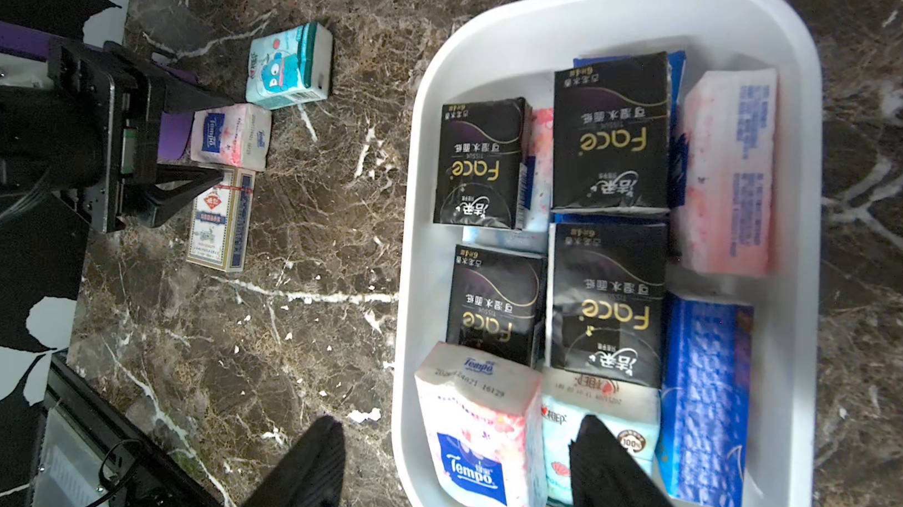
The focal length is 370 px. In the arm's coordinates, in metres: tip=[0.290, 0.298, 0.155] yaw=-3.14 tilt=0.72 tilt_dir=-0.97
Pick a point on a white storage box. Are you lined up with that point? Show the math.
White storage box: at (710, 12)
Going straight down, the gripper lands at: (530, 361)
Offset right in the image ≈ 0.074 m
Offset up in the image ≈ 0.134 m
Image right, in the arm's axes = (cos(yaw), sin(yaw)) = (cos(-3.14), sin(-3.14)) = (-1.000, -0.002)
Image up, in the arm's axes = (-sin(yaw), cos(yaw)) = (0.002, -1.000)
Move = offset right · image right + offset up · image up = 0.074 · (-1.000, -0.002) + 0.134 · (0.002, -1.000) = (-0.074, -0.134) m
Target = tip + move = (0.290, 0.298) + (-0.074, -0.134) = (0.216, 0.164) m
Length of the move = √((-0.074)² + (-0.134)²) = 0.153 m
Lined up (within 0.02 m)? 0.153 ≥ 0.02, so no
